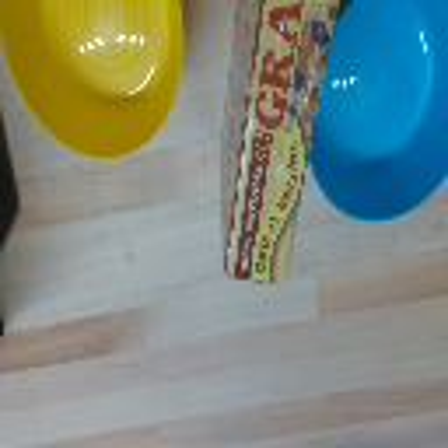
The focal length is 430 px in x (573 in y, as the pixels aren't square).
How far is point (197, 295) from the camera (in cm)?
39.8
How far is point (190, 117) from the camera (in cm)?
33.8
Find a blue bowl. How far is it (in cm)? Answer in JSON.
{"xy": [376, 106], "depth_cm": 33.7}
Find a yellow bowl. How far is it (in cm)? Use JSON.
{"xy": [96, 71], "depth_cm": 32.3}
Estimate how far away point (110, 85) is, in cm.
32.6
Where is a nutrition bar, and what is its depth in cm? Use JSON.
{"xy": [271, 148], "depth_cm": 21.9}
